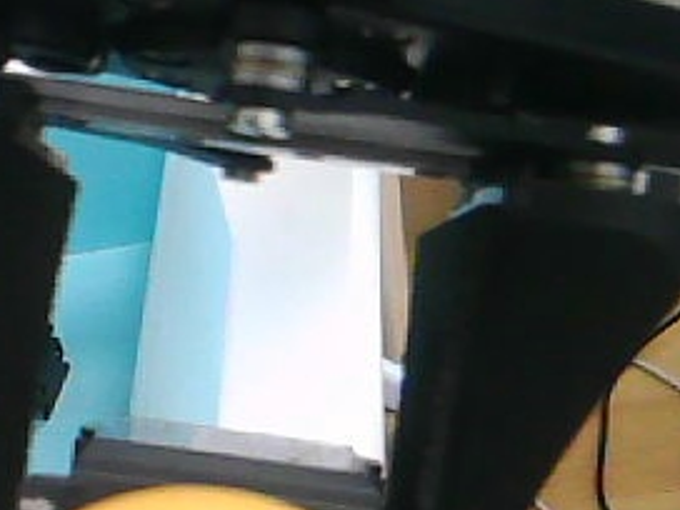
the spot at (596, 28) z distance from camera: 12.2 centimeters
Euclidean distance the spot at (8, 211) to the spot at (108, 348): 43.1 centimeters
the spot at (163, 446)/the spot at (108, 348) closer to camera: the spot at (163, 446)
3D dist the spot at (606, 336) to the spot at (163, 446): 4.7 centimeters
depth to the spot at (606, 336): 13.0 centimeters
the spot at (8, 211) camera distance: 12.5 centimeters
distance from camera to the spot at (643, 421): 143.4 centimeters
